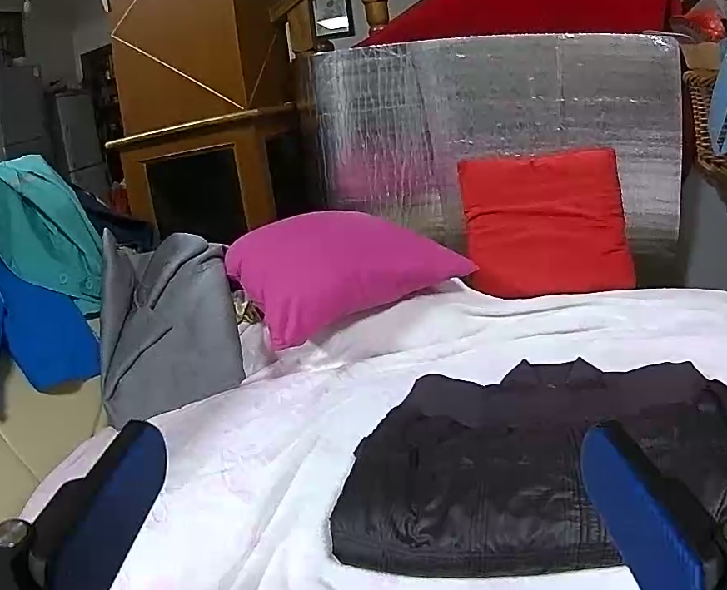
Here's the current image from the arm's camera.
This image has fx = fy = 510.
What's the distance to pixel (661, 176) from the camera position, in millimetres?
1140 millimetres

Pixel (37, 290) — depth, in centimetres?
74.2 centimetres

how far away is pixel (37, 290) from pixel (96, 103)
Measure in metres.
4.526 metres

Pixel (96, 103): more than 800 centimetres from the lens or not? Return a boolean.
false

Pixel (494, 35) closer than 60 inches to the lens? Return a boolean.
true

